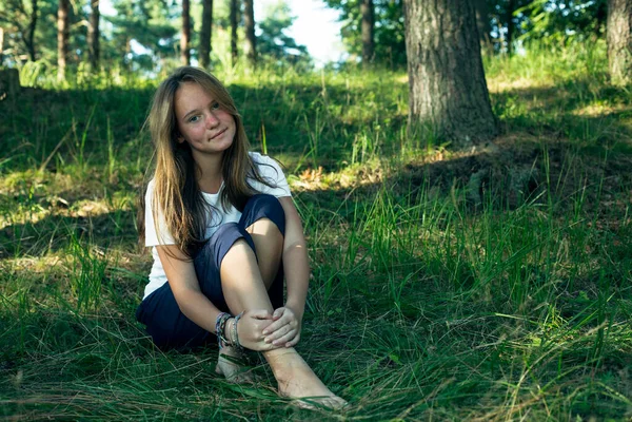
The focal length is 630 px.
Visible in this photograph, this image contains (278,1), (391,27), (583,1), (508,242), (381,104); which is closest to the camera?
(508,242)

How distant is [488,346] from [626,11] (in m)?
4.81

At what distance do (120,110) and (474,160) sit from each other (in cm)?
358

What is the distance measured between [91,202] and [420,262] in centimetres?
288

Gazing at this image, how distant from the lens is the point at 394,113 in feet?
19.0

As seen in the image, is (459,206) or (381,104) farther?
(381,104)

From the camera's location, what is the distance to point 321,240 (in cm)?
392

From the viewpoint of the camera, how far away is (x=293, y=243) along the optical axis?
8.91ft

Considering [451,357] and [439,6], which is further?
[439,6]

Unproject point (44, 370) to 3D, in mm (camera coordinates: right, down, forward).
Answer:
(-1153, 678, 2684)

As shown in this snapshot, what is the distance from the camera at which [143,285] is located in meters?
3.68

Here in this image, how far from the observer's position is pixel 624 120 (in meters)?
5.21

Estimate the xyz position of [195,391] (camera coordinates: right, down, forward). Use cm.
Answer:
(-46, 69, 241)

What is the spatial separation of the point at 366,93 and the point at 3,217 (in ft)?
11.8

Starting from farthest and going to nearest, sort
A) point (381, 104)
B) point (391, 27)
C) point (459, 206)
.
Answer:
1. point (391, 27)
2. point (381, 104)
3. point (459, 206)

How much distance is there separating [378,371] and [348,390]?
22 cm

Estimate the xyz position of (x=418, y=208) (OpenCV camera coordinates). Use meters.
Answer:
(0.61, -0.02, 3.78)

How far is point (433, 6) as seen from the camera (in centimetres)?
482

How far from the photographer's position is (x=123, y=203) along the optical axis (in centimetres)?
481

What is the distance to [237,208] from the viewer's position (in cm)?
287

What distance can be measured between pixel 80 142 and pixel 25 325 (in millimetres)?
3111

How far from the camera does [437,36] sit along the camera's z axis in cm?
483

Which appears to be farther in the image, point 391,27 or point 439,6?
point 391,27
